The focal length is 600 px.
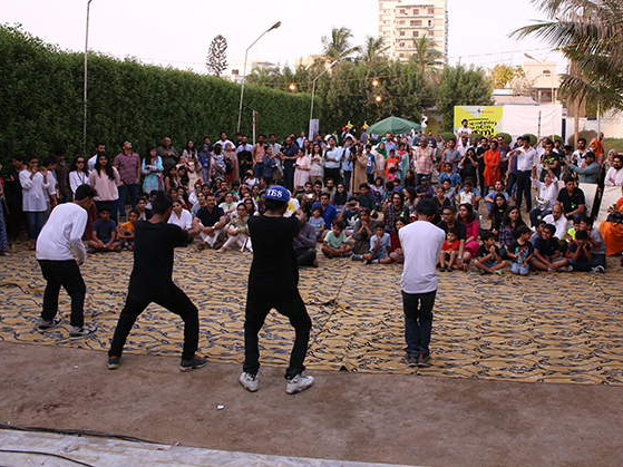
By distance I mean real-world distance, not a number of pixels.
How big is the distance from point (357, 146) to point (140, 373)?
12.5 m

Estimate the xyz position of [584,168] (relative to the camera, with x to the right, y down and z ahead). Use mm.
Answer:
(5734, -1359, 12334)

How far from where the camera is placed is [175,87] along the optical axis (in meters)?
16.8

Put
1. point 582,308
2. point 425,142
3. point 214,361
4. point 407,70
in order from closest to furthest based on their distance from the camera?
point 214,361
point 582,308
point 425,142
point 407,70

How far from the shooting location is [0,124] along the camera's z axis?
11031mm

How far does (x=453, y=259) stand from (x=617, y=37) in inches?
268

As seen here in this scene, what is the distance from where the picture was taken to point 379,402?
4619mm

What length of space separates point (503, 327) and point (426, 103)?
33.4 meters

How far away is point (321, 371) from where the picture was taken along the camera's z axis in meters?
5.27

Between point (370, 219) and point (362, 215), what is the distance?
0.24m

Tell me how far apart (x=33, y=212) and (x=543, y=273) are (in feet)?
28.5

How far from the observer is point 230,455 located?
3.95 metres

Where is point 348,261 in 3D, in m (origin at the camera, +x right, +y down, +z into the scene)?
(0.65, 0.49, 10.61)

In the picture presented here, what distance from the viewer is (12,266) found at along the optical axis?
9453 millimetres

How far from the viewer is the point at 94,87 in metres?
13.8

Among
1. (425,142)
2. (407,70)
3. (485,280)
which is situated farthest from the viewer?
(407,70)

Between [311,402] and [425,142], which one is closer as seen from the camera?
[311,402]

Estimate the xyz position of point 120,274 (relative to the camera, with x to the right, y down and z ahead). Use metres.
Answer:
(-2.81, 0.61, 9.18)

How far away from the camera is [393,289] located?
8.45m

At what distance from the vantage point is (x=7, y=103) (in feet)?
36.6

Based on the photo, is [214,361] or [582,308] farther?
[582,308]

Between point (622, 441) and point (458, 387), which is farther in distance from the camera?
point (458, 387)

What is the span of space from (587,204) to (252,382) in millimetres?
9500
